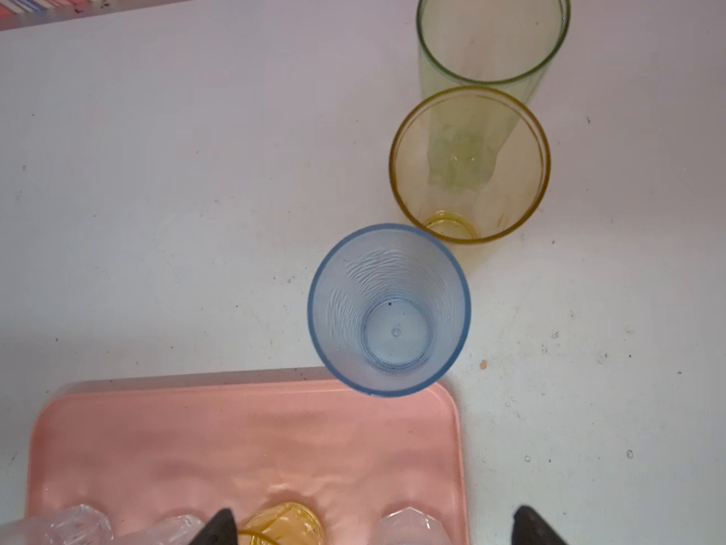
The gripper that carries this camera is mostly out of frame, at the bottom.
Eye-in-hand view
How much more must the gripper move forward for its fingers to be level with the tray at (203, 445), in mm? 187 mm
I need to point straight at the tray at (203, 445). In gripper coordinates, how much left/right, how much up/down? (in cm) left 15.1 cm, down 15.7 cm
